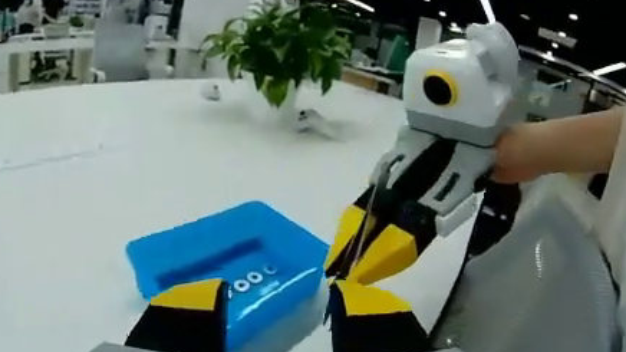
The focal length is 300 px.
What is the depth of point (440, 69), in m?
0.171
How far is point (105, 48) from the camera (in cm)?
183.5
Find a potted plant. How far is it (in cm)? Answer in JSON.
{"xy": [286, 48], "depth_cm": 67.8}
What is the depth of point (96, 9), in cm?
401.4
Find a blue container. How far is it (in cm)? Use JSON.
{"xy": [247, 246], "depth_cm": 33.4}
